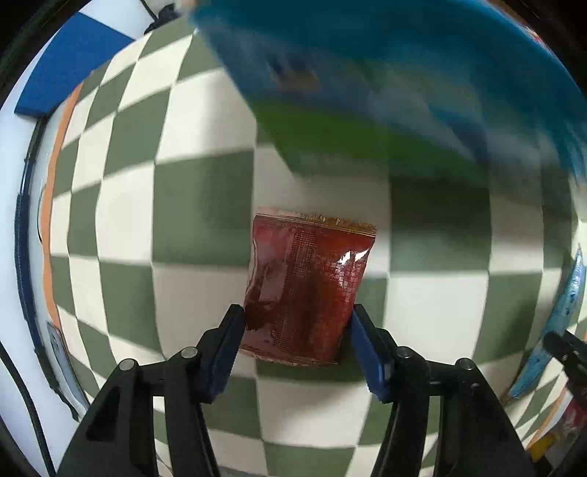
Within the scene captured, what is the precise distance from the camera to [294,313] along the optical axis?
103 mm

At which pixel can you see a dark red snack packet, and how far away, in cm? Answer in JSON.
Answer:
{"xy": [308, 290], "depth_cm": 10.2}

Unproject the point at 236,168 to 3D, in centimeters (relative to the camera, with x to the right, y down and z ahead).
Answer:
(-3.7, -5.0, 13.1)

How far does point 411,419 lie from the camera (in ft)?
0.136

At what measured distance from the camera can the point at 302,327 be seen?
0.103m

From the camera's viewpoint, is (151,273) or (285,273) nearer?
(285,273)

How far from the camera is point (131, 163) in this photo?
0.468ft

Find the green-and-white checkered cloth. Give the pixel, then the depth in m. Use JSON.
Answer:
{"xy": [121, 205], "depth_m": 0.144}

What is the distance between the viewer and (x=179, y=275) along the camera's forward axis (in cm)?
13.8

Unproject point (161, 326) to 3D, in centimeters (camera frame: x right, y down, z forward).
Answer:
(-10.2, 5.9, 14.1)

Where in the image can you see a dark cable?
(22, 257)

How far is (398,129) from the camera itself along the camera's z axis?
0.205 ft

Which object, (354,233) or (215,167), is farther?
(215,167)

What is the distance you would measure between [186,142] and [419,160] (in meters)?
0.149

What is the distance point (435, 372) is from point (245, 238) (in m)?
0.119

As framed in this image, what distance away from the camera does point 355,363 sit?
124 mm

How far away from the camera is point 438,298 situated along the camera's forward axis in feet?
0.389

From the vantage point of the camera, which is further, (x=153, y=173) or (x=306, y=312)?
(x=153, y=173)

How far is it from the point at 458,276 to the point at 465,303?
0.070ft

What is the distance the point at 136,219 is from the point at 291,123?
5.75 inches
